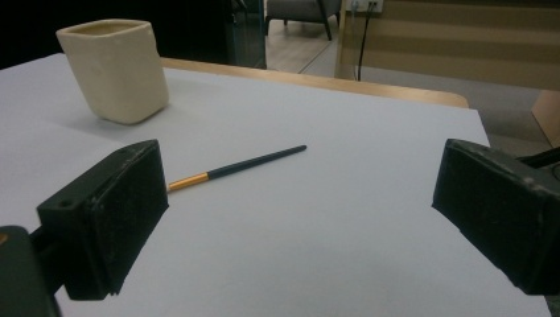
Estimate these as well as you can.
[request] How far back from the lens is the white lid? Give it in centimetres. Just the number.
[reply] Not found.
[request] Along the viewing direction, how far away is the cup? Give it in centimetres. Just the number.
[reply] 31.6
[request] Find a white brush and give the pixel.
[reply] No white brush in this image.
